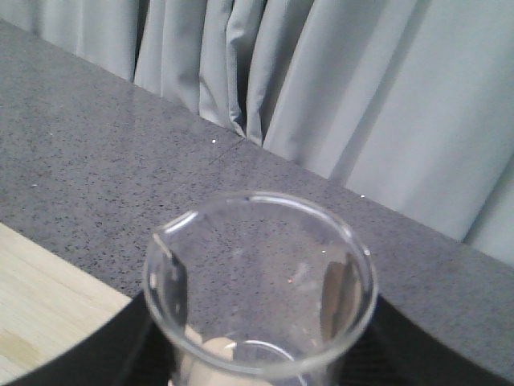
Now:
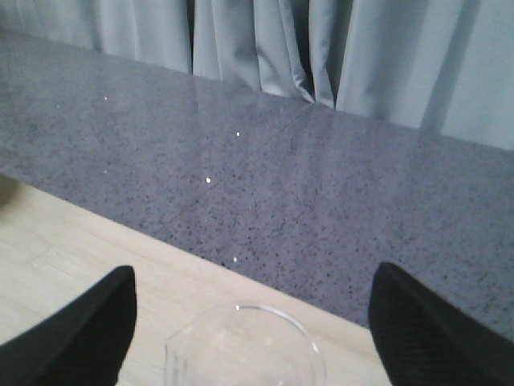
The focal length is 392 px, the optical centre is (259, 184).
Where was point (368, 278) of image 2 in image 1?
[261, 320]
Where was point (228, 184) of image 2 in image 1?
[155, 214]
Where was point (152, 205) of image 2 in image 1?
[79, 228]
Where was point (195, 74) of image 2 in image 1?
[136, 84]
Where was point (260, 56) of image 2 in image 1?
[202, 84]
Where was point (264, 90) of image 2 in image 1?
[201, 115]
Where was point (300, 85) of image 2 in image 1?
[235, 120]
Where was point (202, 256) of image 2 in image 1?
[122, 288]
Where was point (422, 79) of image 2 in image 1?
[337, 138]
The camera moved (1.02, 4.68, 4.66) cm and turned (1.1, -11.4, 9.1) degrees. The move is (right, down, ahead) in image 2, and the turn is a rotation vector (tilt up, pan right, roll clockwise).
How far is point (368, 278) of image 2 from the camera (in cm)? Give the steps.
Same point in image 1: (261, 320)
Lens distortion: small
Without the rotation = (261, 320) rotated by (-1.1, 11.4, -9.1) degrees = (363, 324)
Shift in y = 324 − 278 = 46 px
Pixels from centre = 324 − 184 = 140 px
Depth = (focal length × move down − pixels from centre × move ahead) ÷ shift = (392 × 4.68 − 140 × 4.66) ÷ 46 = (1834.56 − 652.4) ÷ 46 = 1182.16 ÷ 46 = 25.7 cm
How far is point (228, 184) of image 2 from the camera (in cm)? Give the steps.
Same point in image 1: (155, 214)
Lens distortion: small
Without the rotation = (155, 214) rotated by (-1.1, 11.4, -9.1) degrees = (241, 230)
Shift in y = 230 − 184 = 46 px
Pixels from centre = 230 − 184 = 46 px
Depth = (focal length × move down − pixels from centre × move ahead) ÷ shift = (392 × 4.68 − 46 × 4.66) ÷ 46 = (1834.56 − 214.36) ÷ 46 = 1620.2 ÷ 46 = 35.2 cm
